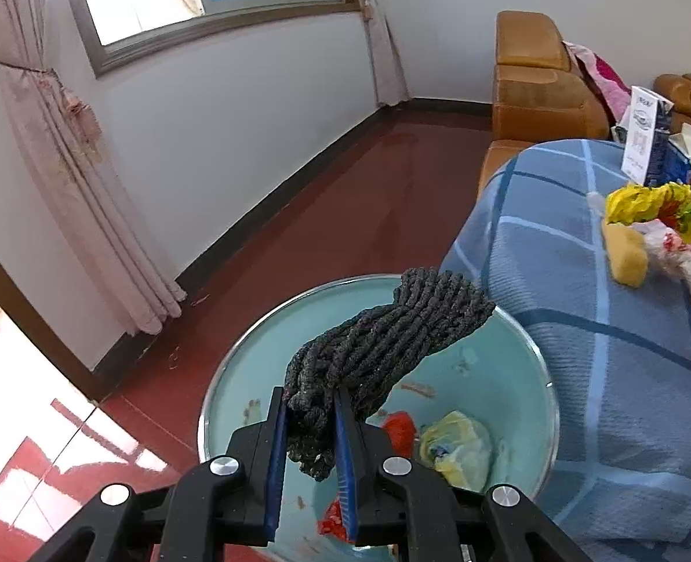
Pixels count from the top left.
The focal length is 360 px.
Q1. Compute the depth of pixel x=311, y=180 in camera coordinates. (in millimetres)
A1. 1813

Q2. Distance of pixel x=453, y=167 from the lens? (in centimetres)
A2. 180.0

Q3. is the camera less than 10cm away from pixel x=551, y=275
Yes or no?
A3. no

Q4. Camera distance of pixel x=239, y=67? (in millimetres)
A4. 1208

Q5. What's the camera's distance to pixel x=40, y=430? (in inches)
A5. 33.7

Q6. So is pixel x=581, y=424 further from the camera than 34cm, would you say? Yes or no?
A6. no

